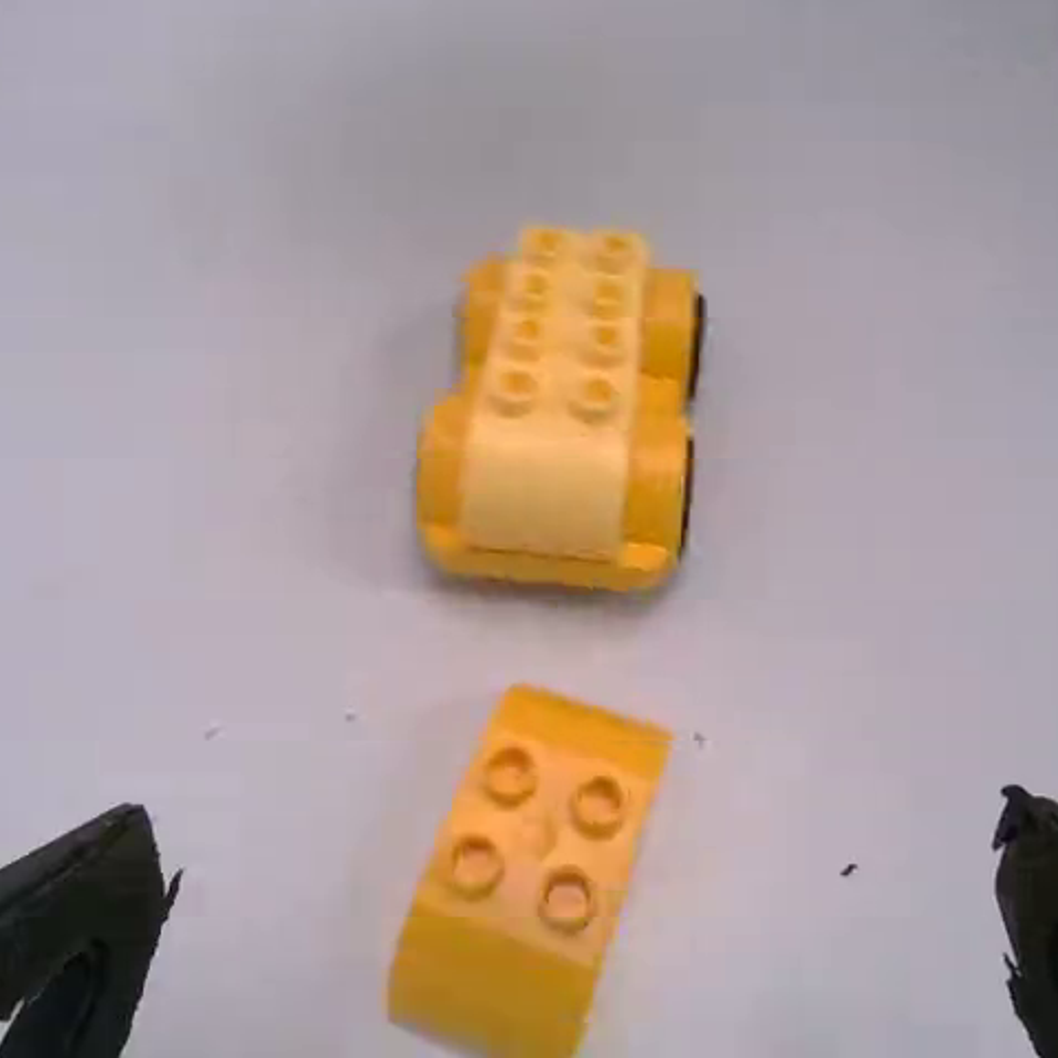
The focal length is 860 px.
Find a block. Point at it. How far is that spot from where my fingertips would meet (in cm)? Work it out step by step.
Where the fingertips would meet: pixel (580, 849), depth: about 9.5 cm
Block: pixel (530, 869), depth: about 14.1 cm
Forward = object depth - fingertip depth = 14.1 - 9.5 = 4.6 cm
Right of the fingertips: about -0.8 cm
Down from the fingertips: about 2.0 cm
Total distance = sqrt(forward^2 + right^2 + down^2) = sqrt(4.6^2 + (-0.8)^2 + 2.0^2) = 5.1 cm
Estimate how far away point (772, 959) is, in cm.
15.2
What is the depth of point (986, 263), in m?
0.262
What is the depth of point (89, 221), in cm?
27.3
